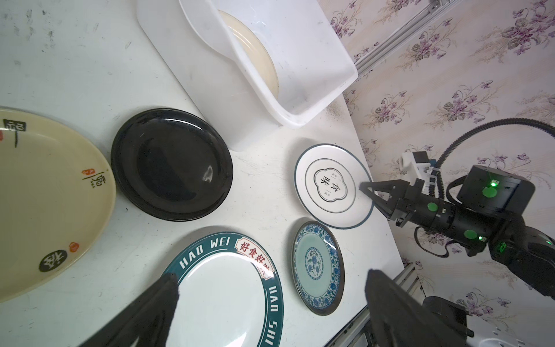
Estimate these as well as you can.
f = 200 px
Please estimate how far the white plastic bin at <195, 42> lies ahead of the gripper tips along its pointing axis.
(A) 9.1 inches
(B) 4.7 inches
(A) 9.1 inches
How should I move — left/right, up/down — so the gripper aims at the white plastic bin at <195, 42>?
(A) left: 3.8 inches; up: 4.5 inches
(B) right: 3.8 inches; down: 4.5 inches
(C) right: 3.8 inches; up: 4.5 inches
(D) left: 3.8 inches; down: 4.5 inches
(A) left: 3.8 inches; up: 4.5 inches
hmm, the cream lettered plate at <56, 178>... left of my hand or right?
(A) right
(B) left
(B) left
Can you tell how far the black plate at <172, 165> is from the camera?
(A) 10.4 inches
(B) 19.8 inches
(A) 10.4 inches
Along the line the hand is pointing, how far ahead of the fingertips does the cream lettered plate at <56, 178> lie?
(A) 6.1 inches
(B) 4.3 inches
(B) 4.3 inches
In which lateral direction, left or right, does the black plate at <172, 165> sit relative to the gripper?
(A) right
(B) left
(B) left
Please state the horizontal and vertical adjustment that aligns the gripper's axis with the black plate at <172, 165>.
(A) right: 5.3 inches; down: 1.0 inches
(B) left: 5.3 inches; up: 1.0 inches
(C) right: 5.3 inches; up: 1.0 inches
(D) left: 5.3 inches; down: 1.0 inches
(D) left: 5.3 inches; down: 1.0 inches
